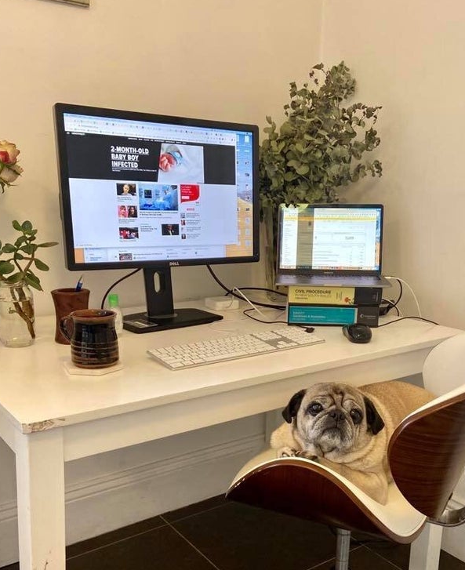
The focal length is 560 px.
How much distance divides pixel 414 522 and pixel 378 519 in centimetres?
14

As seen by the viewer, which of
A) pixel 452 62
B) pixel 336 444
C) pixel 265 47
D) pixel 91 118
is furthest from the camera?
pixel 265 47

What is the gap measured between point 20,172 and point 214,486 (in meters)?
1.30

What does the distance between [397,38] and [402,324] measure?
928 millimetres

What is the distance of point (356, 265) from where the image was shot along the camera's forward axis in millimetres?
1641

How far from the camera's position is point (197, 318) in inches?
62.2

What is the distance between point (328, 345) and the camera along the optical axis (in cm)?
140

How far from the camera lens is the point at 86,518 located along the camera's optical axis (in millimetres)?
1772

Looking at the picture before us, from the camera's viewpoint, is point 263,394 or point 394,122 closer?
point 263,394

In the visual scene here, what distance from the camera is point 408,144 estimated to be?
1.81 meters

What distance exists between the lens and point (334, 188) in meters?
1.85

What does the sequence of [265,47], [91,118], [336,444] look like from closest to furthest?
1. [336,444]
2. [91,118]
3. [265,47]

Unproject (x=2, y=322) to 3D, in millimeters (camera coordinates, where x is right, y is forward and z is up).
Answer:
(-536, 1303, -88)

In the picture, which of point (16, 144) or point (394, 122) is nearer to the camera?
point (16, 144)

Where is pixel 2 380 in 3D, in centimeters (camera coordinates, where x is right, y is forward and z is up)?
(-44, 107, -18)

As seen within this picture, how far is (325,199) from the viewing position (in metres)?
1.84

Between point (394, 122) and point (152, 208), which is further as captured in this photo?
point (394, 122)

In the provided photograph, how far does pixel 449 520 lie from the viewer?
1177mm

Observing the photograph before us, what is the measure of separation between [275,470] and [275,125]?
130cm

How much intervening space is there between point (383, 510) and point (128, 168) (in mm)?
1017

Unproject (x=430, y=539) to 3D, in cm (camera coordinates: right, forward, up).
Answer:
(57, 160, -74)

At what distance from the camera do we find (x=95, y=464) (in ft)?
5.80

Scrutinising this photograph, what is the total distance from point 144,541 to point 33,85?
142 cm
